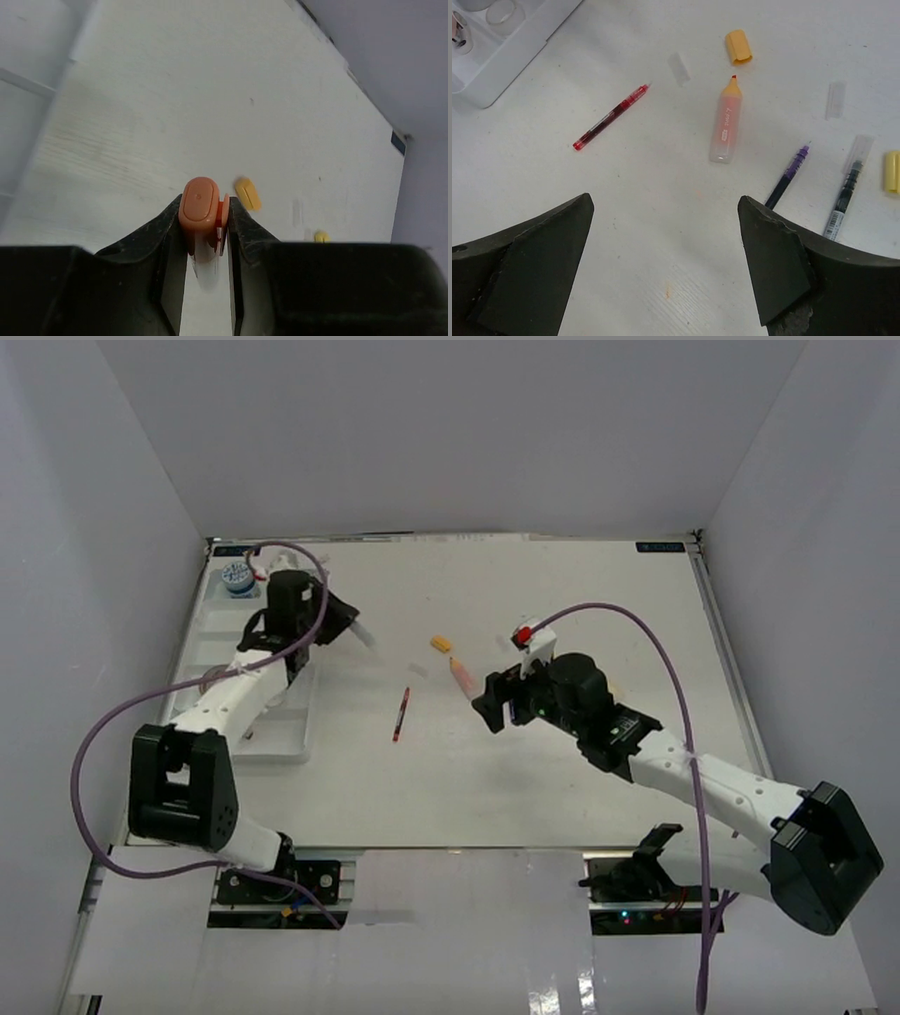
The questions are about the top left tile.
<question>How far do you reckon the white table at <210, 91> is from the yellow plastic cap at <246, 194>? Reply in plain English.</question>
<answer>Best guess: 13.5 centimeters.</answer>
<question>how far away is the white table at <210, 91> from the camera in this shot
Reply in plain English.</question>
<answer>Depth: 32.8 centimeters.</answer>
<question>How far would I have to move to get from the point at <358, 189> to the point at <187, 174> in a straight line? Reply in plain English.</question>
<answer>Best guess: 43.1 centimeters.</answer>
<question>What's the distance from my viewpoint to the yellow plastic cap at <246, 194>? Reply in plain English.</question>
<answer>The yellow plastic cap at <246, 194> sits about 35.2 centimeters away.</answer>
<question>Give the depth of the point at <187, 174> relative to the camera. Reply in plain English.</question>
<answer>Maybe 31.4 centimeters.</answer>
